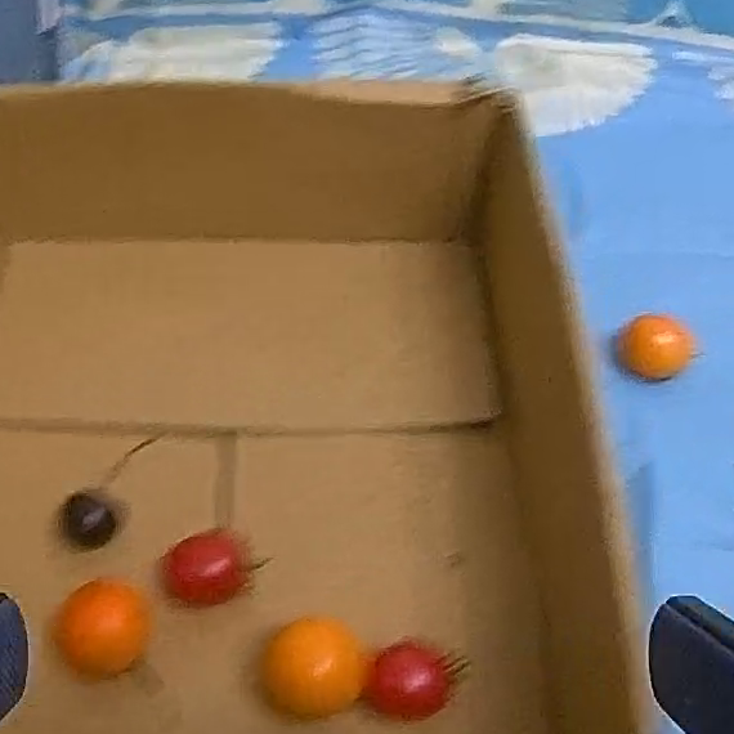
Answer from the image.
Suppose the image is a map with north at the top. Is the orange fruit at (317, 666) north of the dark berry at (88, 520)? -> No.
Is the orange fruit at (317, 666)'s pixel column index in the image lower than the dark berry at (88, 520)'s? -> No.
Would the NumPy slice img[:, img.shape[1] // 2:] include the red cherry tomato at (210, 567)? -> No.
Suppose the red cherry tomato at (210, 567) and the dark berry at (88, 520) swapped spots. In the image, which side of the red cherry tomato at (210, 567) would the dark berry at (88, 520) then be on: right or left? -> Right.
